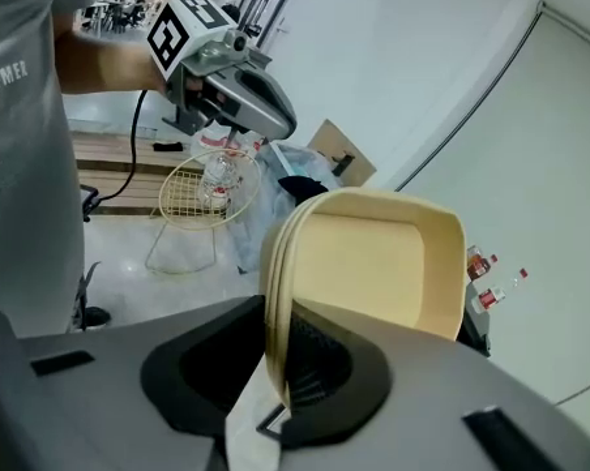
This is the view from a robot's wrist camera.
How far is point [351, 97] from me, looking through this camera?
112.7 cm
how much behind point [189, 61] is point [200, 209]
122.6 cm
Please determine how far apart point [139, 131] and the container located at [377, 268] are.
185.8 cm
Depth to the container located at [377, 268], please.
16.4 cm
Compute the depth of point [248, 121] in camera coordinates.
17.5 cm
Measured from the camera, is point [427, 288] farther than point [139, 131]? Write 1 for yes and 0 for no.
0
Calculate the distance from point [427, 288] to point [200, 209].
146.3 cm
